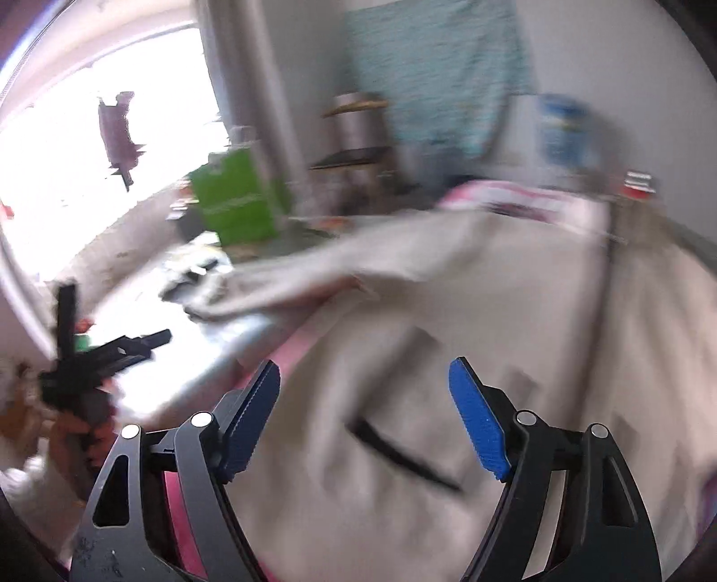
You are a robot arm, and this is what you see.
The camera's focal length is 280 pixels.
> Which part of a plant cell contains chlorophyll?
The chloroplast
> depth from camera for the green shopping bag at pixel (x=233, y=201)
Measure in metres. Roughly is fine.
Approximately 0.51m
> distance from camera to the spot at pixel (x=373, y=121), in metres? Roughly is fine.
Approximately 1.54m
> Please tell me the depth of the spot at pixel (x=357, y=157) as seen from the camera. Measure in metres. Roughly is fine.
Approximately 1.32m
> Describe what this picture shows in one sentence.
A blurry view of a bright room shows a gripper with blue pads over a large spread of beige fabric, with a window, a chair and a hanging cloth in the background.
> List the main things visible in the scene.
Beige fabric, grippers, window, curtain, green bag, chair, hanging teal cloth
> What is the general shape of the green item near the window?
Roughly rectangular
